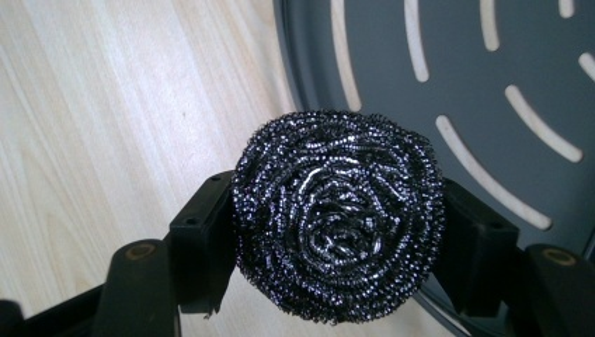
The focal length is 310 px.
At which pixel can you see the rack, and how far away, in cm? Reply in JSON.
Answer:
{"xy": [449, 63], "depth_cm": 16.8}

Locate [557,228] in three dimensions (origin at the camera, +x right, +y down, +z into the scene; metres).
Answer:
(0.148, 0.034, 0.171)

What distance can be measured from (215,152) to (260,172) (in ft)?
0.368

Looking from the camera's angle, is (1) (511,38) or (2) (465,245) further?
(1) (511,38)

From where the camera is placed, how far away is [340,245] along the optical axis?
6.9 cm

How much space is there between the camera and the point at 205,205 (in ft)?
0.250

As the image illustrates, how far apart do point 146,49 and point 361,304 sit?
17.8 cm

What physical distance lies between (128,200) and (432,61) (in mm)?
194

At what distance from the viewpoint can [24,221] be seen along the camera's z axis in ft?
0.616

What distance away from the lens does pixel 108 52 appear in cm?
17.7

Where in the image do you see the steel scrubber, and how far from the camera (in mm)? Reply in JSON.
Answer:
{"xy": [337, 214], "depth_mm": 69}

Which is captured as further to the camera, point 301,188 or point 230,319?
point 230,319

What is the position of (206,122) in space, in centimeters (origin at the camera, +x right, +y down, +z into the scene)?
(-5.2, -2.6, 17.7)

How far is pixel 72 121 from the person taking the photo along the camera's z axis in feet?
0.596

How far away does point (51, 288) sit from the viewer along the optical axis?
0.190 m

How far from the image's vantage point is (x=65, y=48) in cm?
17.8

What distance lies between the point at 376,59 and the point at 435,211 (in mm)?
122

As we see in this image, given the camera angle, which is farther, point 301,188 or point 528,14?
point 528,14

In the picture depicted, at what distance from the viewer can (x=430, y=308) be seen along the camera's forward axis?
17.8 cm
